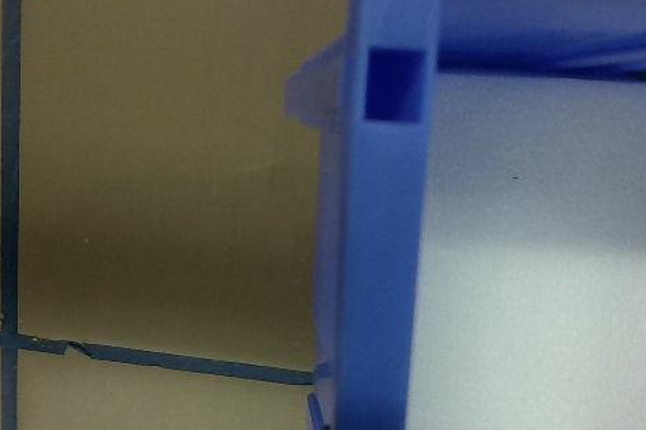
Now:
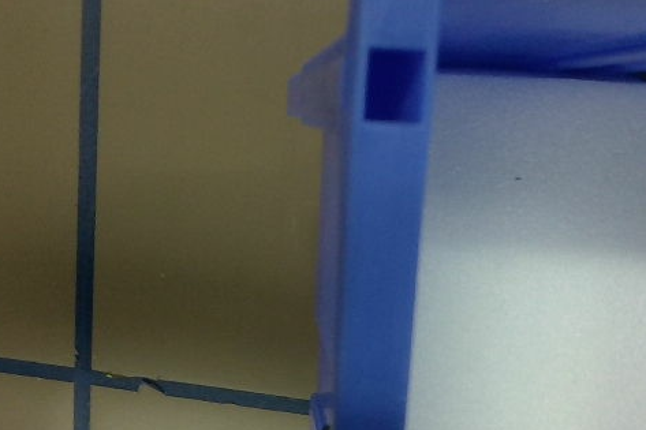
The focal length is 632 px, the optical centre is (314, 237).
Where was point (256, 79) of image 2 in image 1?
[175, 49]
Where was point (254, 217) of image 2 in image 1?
[176, 184]
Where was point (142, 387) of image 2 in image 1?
[68, 350]
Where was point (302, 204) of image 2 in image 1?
[222, 171]
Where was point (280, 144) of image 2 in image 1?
[200, 112]
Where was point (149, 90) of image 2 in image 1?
[70, 58]
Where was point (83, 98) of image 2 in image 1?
[5, 65]
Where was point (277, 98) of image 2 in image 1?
[197, 68]
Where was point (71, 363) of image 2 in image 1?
out of view
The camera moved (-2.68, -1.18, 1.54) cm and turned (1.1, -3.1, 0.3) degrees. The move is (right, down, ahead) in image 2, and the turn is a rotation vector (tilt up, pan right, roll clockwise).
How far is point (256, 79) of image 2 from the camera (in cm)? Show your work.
In image 1: (175, 49)
Lens distortion: small
Corrected for the turn = (175, 49) rotated by (-1.1, 3.1, -0.3) degrees = (210, 65)
Disparity in x = 210 − 256 = -46 px
Pixels from centre = 210 − 314 = -104 px
Depth = (focal length × move right − pixels from centre × move ahead) ÷ disparity = (632 × (-2.68) − (-104) × 1.54) ÷ (-46) = (-1693.76 − (-160.16)) ÷ (-46) = -1533.6 ÷ (-46) = 33.3 cm
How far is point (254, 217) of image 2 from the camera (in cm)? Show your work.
In image 1: (176, 184)
Lens distortion: small
Corrected for the turn = (176, 184) rotated by (-1.1, 3.1, -0.3) degrees = (211, 197)
Disparity in x = 211 − 254 = -43 px
Pixels from centre = 211 − 314 = -103 px
Depth = (focal length × move right − pixels from centre × move ahead) ÷ disparity = (632 × (-2.68) − (-103) × 1.54) ÷ (-43) = (-1693.76 − (-158.62)) ÷ (-43) = -1535.14 ÷ (-43) = 35.7 cm
